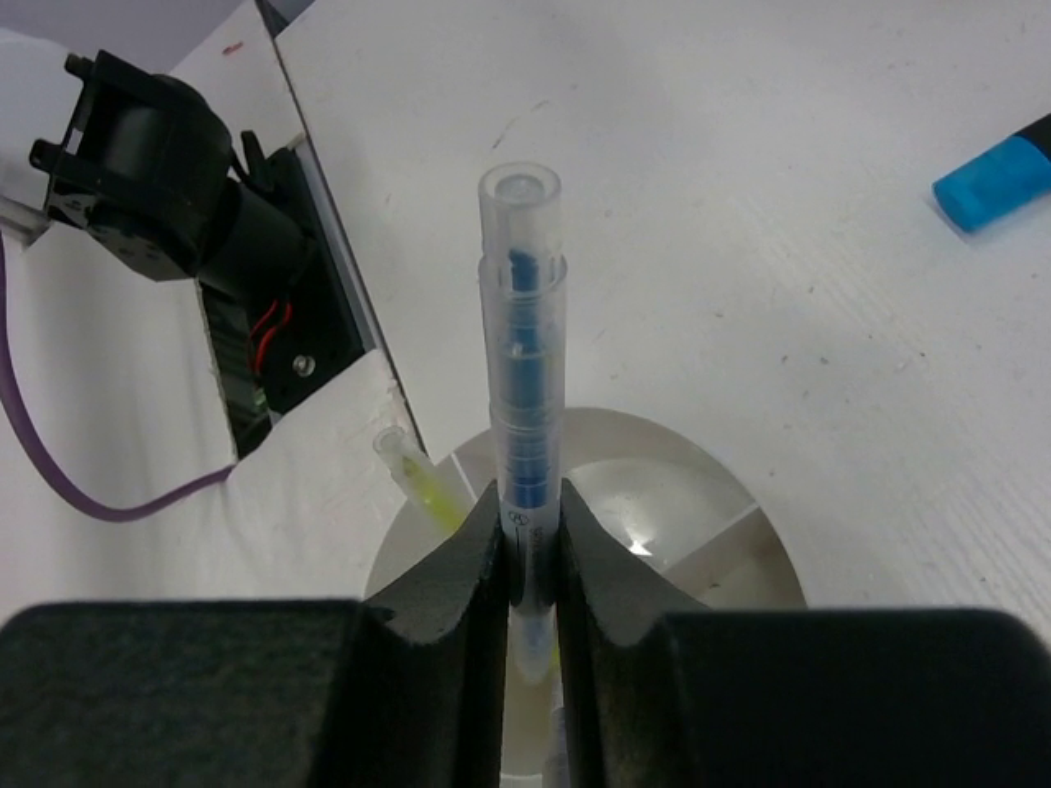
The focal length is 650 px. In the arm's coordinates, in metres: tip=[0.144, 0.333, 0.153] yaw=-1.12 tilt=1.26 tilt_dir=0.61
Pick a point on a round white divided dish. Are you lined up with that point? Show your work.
Round white divided dish: pixel (662, 496)
Where the gripper would land if lowered vertically: (673, 544)
Offset right in the image ≈ -0.002 m
Offset up in the image ≈ 0.018 m
Image right, in the arm's axes = (cos(yaw), sin(yaw)) = (cos(-1.12), sin(-1.12)) = (0.436, -0.900)
Image up, in the arm's axes = (-sin(yaw), cos(yaw)) = (0.900, 0.436)
Move = offset right × image right + offset up × image up = -0.002 × (0.436, -0.900) + 0.018 × (0.900, 0.436) = (0.015, 0.010) m
New position = tip + move = (0.144, 0.333) + (0.015, 0.010) = (0.159, 0.343) m
Distance to move = √(0.015² + 0.010²) = 0.018 m
Lined up (within 0.02 m)? 0.018 < 0.02, so yes
